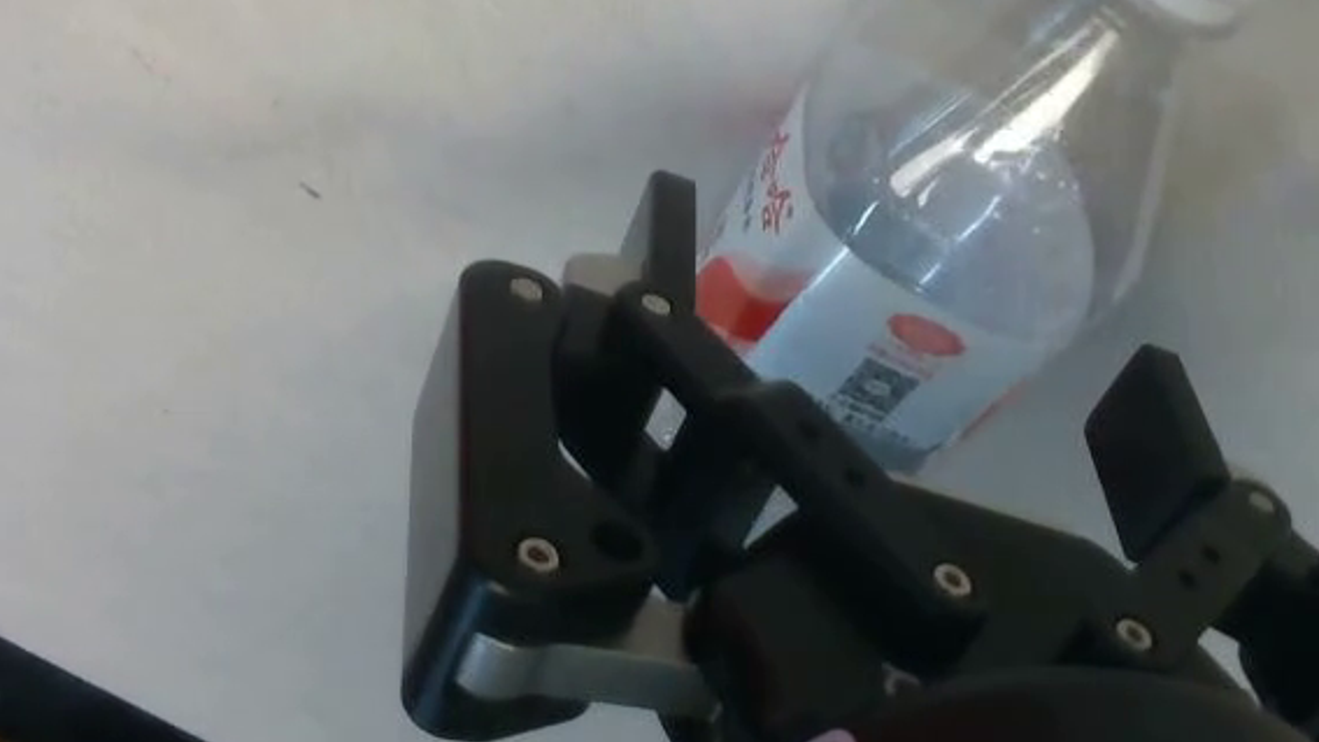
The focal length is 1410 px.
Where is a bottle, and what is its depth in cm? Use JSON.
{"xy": [966, 233], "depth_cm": 22.9}
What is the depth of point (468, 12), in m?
0.28
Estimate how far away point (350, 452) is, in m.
0.40
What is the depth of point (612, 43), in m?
0.28
